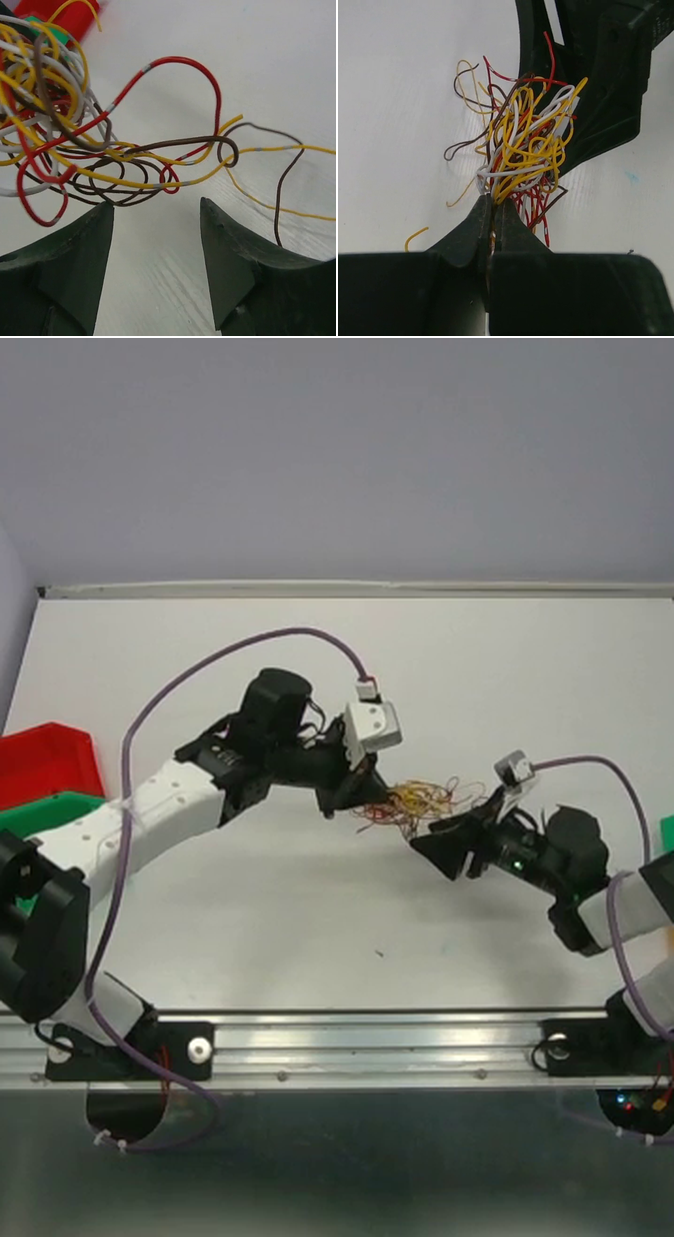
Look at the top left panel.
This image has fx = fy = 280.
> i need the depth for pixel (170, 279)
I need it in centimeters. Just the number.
20.3
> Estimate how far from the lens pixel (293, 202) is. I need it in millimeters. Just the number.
182
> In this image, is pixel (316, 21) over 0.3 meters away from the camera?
No
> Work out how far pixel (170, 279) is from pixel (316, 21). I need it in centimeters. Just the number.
24.7
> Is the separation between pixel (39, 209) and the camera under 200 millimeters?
No
